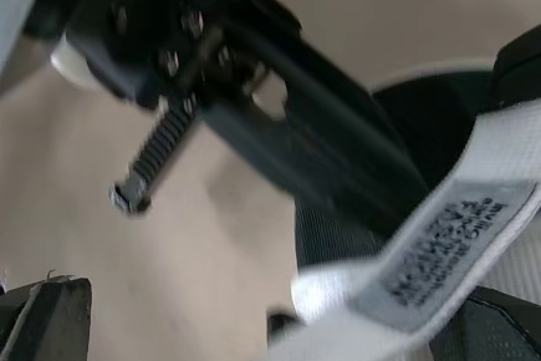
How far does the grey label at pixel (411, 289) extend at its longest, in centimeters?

About 3.2 centimeters

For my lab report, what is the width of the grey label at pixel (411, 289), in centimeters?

About 1.1 centimeters

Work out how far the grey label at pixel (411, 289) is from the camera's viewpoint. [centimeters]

About 8.6 centimeters

